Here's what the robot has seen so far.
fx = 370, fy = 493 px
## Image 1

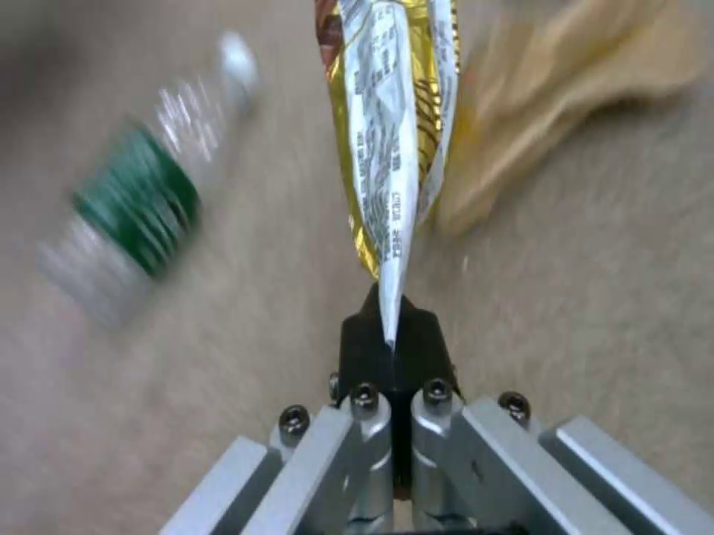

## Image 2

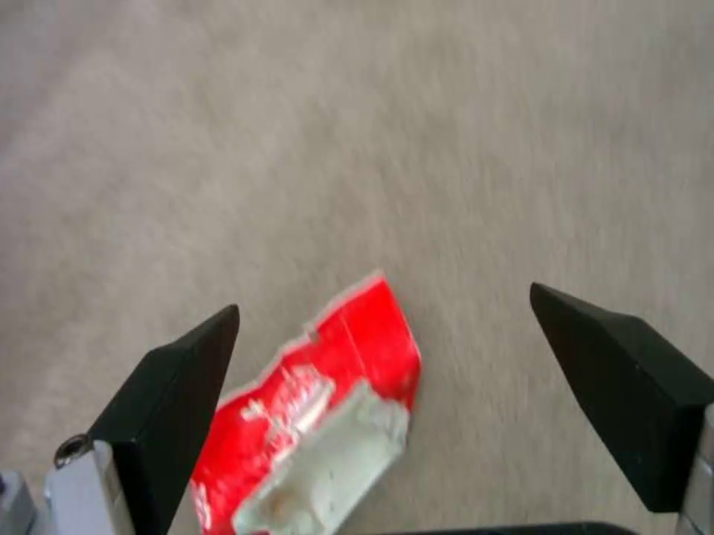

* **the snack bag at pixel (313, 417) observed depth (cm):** 23
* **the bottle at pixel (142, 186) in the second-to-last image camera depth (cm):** 23
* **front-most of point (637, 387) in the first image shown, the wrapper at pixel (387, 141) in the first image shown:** wrapper at pixel (387, 141) in the first image shown
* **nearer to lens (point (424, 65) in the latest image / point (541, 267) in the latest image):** point (541, 267) in the latest image
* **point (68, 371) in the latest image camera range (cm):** 29
